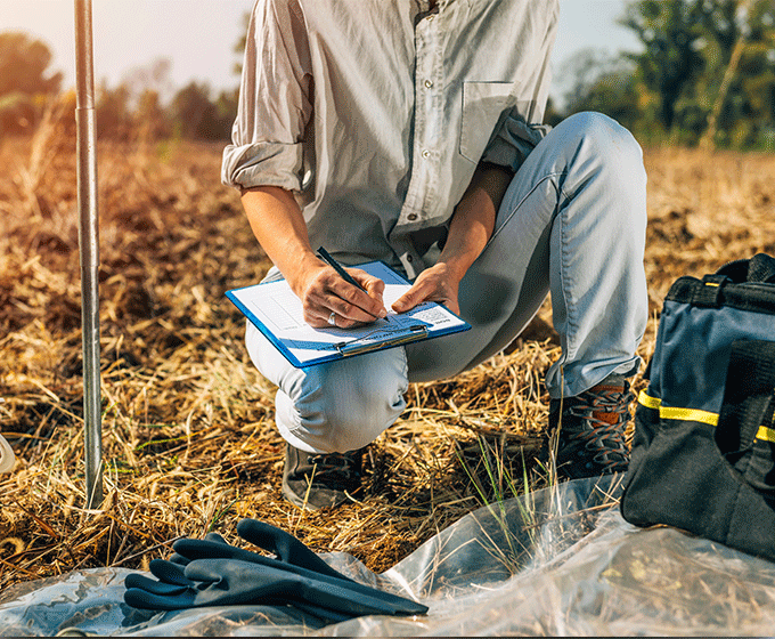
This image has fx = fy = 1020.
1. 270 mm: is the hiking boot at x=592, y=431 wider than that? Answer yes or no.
no
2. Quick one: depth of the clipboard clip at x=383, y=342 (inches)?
I'd estimate 50 in.
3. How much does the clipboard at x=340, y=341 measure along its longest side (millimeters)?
Around 315 mm, longest side.
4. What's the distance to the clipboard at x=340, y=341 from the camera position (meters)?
I'd estimate 1.28 m.
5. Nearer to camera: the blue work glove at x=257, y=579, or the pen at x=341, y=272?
I'd say the blue work glove.
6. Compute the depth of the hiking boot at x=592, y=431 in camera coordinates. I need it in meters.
Looks like 1.40 m.
